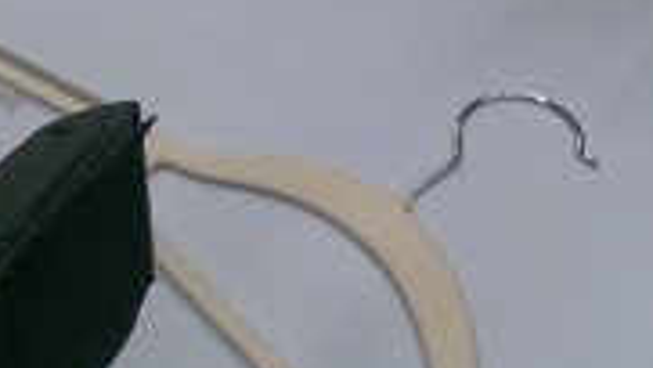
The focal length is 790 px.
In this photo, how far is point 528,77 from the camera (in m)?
0.312

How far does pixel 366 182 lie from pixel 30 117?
132 mm

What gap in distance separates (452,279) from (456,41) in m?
0.122

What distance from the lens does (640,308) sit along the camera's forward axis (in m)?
0.241

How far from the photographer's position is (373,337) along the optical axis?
0.238 meters

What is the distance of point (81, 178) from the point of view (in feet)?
0.264

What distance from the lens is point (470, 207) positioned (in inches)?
10.61

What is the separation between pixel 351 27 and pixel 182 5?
0.255 ft

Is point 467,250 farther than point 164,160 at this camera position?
No

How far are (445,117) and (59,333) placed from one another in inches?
9.27

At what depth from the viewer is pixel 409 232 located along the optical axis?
0.260 meters

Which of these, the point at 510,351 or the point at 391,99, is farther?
the point at 391,99

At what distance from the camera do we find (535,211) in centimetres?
26.7

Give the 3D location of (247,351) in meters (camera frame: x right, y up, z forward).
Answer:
(-0.023, -0.048, 0.237)

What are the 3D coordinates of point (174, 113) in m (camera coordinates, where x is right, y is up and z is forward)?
(-0.058, 0.028, 0.304)

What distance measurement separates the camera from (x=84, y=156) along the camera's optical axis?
0.084 metres

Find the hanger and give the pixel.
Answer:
[315, 189]

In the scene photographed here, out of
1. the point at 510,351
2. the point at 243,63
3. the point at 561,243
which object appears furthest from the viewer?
the point at 243,63
